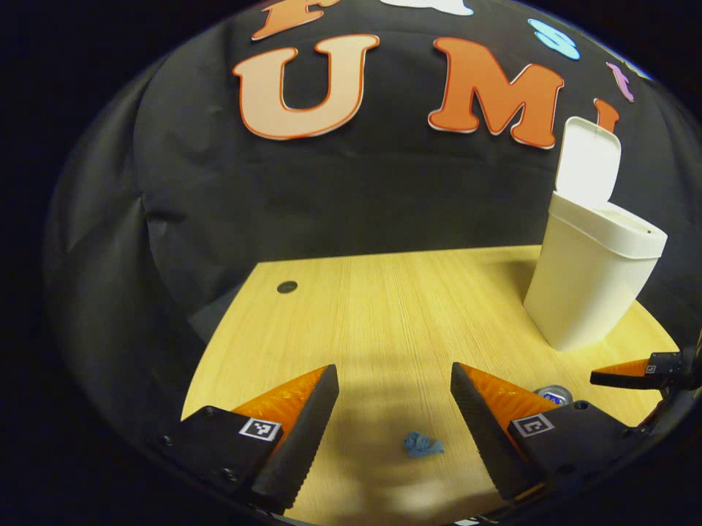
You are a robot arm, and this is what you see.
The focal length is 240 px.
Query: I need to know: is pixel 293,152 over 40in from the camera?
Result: No
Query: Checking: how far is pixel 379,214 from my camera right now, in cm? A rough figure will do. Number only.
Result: 57
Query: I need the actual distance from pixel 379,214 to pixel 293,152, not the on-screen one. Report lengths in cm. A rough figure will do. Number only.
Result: 28
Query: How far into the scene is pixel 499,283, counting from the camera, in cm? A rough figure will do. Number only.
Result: 49
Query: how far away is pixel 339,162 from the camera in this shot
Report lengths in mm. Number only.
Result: 488
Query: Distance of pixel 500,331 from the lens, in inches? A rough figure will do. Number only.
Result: 14
